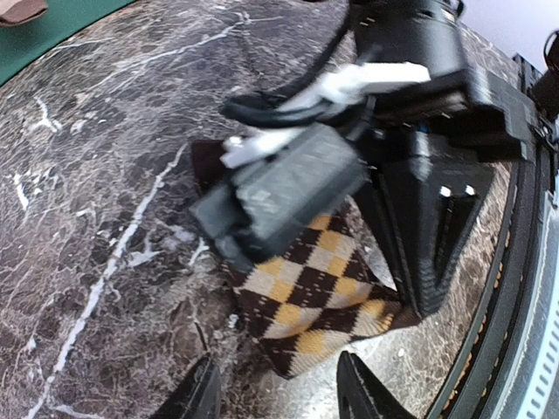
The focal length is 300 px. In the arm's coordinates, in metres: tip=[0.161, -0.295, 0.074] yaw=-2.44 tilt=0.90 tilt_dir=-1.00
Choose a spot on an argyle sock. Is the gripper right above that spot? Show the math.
Argyle sock: at (306, 301)
Where the gripper would land: (260, 363)
Offset right in the picture ≈ 0.024 m
Offset up in the picture ≈ 0.035 m
Picture right, in the arm's axes = (cos(yaw), sin(yaw)) = (cos(-2.44), sin(-2.44)) = (-0.764, -0.645)
Picture up, in the arm's axes = (-sin(yaw), cos(yaw)) = (0.645, -0.764)
Move = offset right · picture right + offset up · picture up = 0.024 · (-0.764, -0.645) + 0.035 · (0.645, -0.764) = (0.004, -0.042) m
Goal = tip + move = (0.161, -0.295) + (0.004, -0.042) = (0.165, -0.337) m
Distance to move = √(0.004² + (-0.042)²) = 0.042 m
Lined up (within 0.02 m)? 0.042 ≥ 0.02, so no
